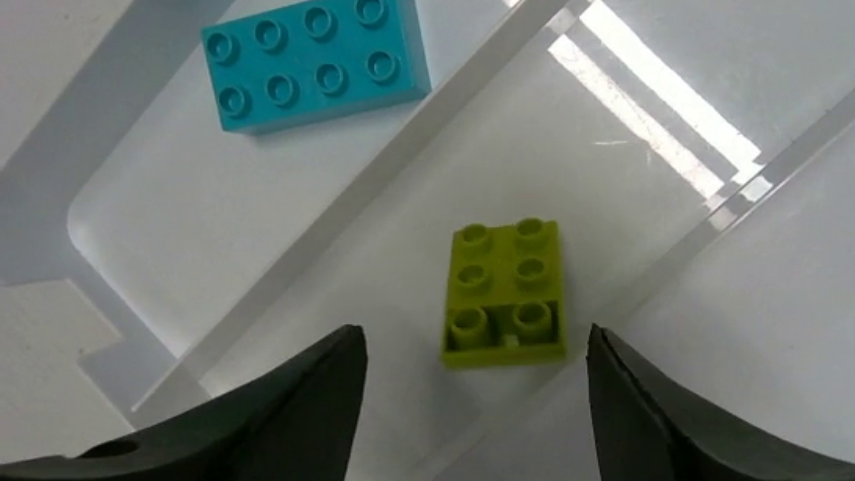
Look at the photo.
(1) How far is the lime brick from me, looking through this camera?
A: 14.1 in
B: 6.7 in
Solution: B
(2) The lime brick less wide than 2 in?
A: Yes
B: No
Solution: A
